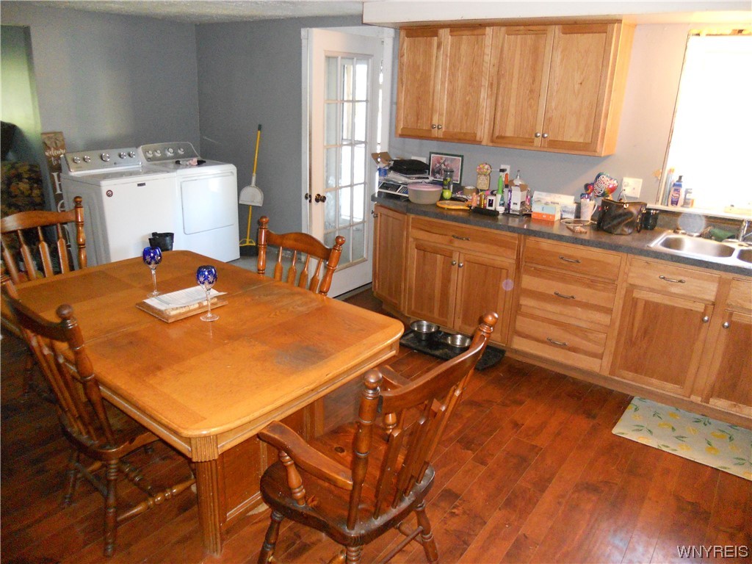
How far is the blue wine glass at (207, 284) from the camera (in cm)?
245.6
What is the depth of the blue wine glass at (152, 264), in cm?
270.5
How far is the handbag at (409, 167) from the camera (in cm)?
455.6
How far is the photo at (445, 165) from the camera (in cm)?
456.7
